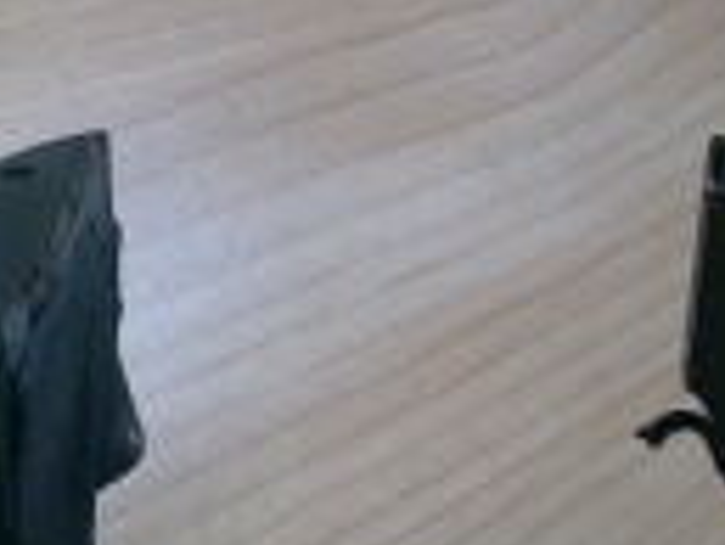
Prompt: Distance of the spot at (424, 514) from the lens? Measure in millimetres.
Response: I'd say 170 mm.

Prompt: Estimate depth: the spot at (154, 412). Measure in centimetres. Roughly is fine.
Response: It's roughly 16 cm from the lens.

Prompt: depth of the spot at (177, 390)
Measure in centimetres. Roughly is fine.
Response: About 16 cm.

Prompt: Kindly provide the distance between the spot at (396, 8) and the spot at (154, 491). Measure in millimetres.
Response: Close to 91 mm.

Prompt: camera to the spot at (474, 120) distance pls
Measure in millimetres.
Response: Roughly 199 mm from the viewpoint.

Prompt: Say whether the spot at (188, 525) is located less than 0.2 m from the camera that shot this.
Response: yes

